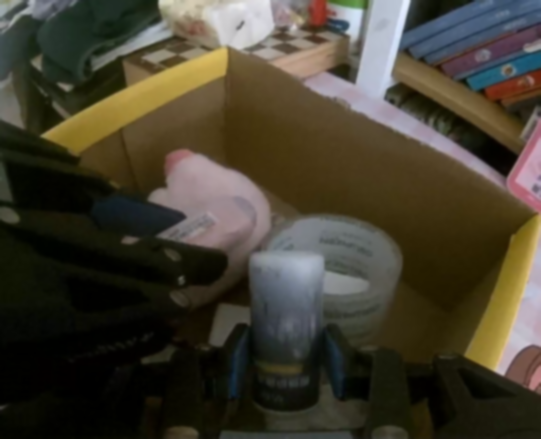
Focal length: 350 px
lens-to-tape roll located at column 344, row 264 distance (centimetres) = 22.6
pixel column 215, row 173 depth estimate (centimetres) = 20.4
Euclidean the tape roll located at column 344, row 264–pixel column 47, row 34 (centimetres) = 55.6
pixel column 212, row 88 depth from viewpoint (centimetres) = 25.1
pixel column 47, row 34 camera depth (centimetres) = 42.5
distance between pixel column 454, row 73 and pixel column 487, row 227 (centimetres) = 34.7
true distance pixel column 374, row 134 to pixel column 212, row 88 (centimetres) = 12.6
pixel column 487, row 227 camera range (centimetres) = 17.3
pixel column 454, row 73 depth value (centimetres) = 41.7
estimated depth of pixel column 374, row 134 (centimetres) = 19.7
